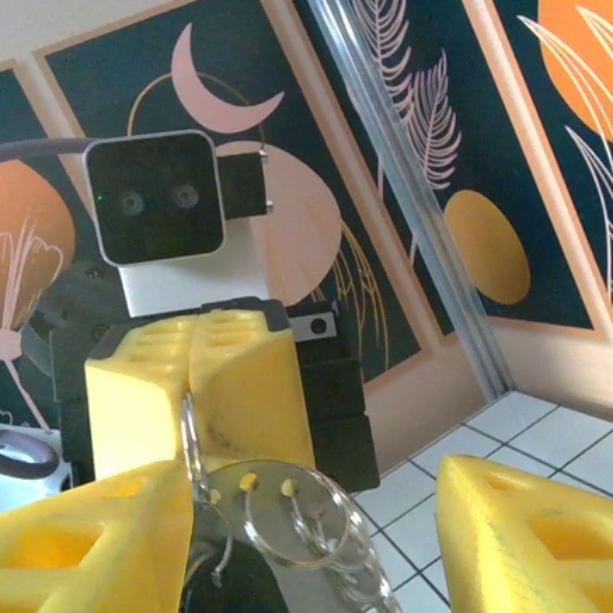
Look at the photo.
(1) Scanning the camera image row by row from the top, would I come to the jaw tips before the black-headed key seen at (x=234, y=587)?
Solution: Yes.
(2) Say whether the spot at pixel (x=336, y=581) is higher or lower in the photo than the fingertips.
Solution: Lower.
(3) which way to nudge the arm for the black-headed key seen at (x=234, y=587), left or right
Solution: Left.
